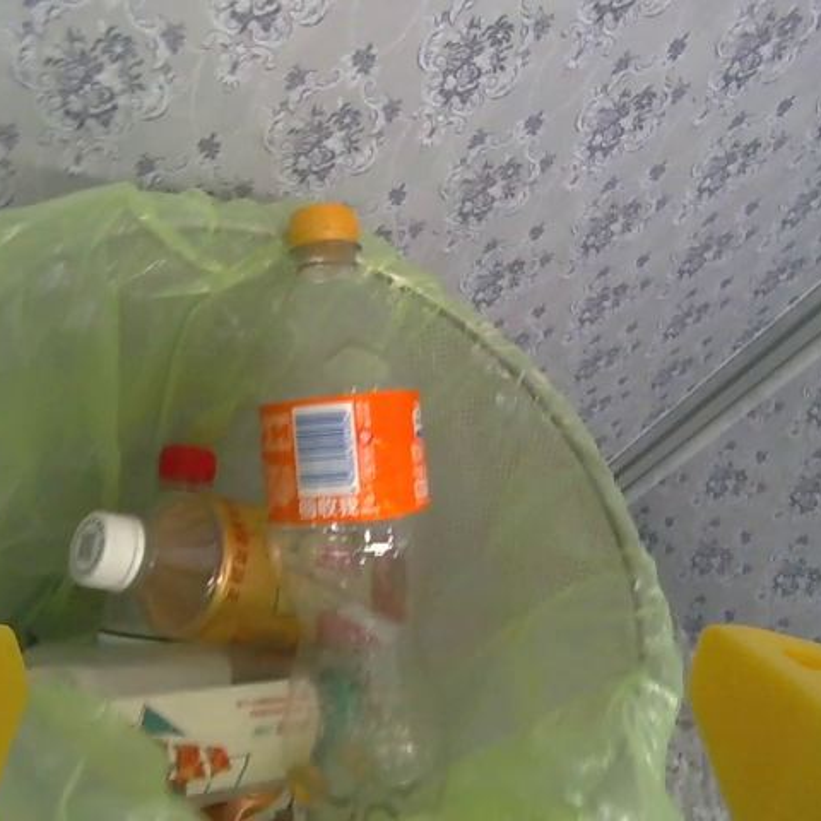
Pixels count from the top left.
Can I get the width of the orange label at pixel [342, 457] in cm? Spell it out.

Six centimetres.

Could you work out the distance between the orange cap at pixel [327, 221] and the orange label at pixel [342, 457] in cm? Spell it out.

Ten centimetres.

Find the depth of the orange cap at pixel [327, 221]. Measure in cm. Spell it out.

Twenty-nine centimetres.

